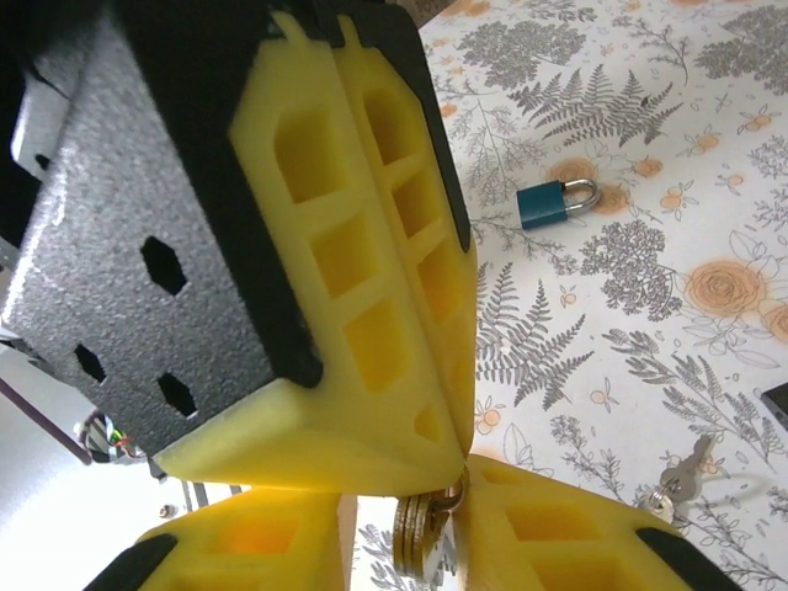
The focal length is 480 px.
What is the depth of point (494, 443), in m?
0.304
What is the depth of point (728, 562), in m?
0.229
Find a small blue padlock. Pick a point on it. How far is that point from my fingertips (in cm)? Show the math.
Where the fingertips would meet: at (403, 478), depth ≈ 9.3 cm
Small blue padlock: at (543, 206), depth ≈ 37.0 cm
Forward = object depth − fingertip depth = 37.0 − 9.3 = 27.7 cm
Right of the fingertips ≈ 11.1 cm
Down from the fingertips ≈ -10.4 cm
Straight-line distance = √(forward² + right² + down²) = √(27.7² + 11.1² + (-10.4)²) = 31.6 cm
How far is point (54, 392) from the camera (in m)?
0.536
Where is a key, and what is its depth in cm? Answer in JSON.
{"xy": [680, 483], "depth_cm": 25.0}
